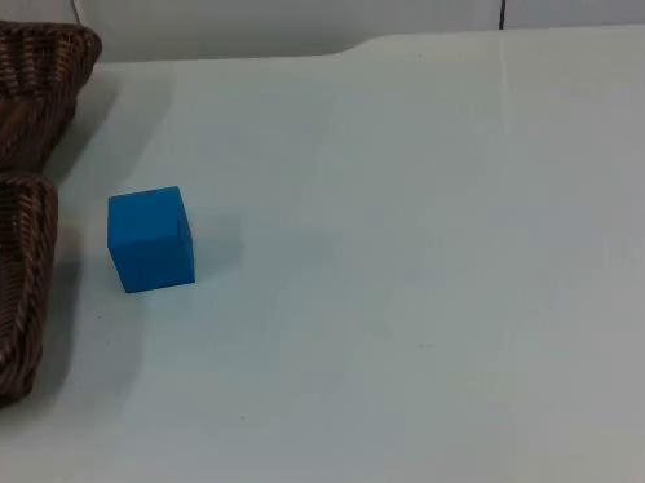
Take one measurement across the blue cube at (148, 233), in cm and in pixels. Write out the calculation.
Physical span ≈ 6.7 cm
Endpoints: (142, 192), (157, 288)
Span in pixels = √((157 - 142)² + (288 - 192)²) = 97 px
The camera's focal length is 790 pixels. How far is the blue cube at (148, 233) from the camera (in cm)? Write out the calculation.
Depth = focal length × physical span / span in pixels = 790 × 6.7 / 97 = 54.6 cm
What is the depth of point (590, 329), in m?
0.498
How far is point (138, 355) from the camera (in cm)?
52.2
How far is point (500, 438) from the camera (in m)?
0.454
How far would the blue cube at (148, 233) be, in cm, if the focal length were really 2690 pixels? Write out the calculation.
Depth = focal length × physical span / span in pixels = 2690 × 6.7 / 97 = 185.8 cm
